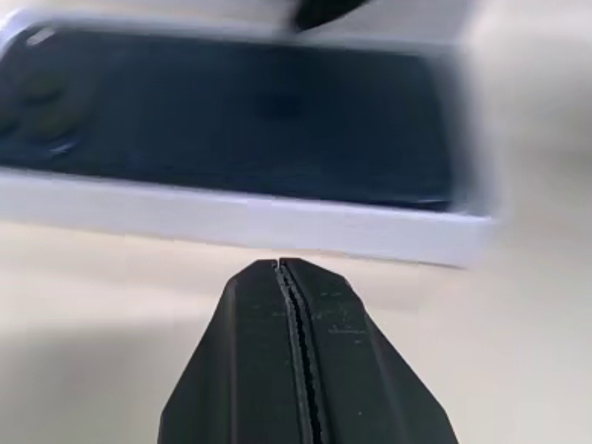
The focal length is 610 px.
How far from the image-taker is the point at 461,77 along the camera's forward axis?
21.7cm

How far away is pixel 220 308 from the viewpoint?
7.8 cm

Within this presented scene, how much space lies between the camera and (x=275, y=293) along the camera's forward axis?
3.13 inches

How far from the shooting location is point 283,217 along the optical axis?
0.17m

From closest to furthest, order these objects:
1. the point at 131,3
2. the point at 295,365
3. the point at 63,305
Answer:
1. the point at 295,365
2. the point at 63,305
3. the point at 131,3

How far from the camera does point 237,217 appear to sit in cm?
17.2

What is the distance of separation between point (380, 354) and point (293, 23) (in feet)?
0.55

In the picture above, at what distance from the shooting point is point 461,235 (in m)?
0.18

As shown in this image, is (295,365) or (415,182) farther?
(415,182)

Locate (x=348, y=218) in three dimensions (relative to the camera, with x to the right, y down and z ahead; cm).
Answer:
(1.4, -0.1, 17.2)

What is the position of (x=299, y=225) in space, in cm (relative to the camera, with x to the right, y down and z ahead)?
(0.1, 0.1, 17.4)

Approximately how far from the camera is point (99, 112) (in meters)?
0.19

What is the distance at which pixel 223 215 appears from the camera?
0.17 meters

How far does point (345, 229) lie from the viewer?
0.17 m

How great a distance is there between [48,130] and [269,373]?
0.14 m

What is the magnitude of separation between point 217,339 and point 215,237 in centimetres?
10.7

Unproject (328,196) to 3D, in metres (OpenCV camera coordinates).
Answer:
(0.009, -0.007, 0.173)

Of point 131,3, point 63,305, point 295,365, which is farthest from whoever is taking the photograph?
point 131,3

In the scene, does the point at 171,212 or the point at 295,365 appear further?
the point at 171,212

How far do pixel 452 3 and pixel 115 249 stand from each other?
6.67 inches

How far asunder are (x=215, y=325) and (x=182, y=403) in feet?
0.04
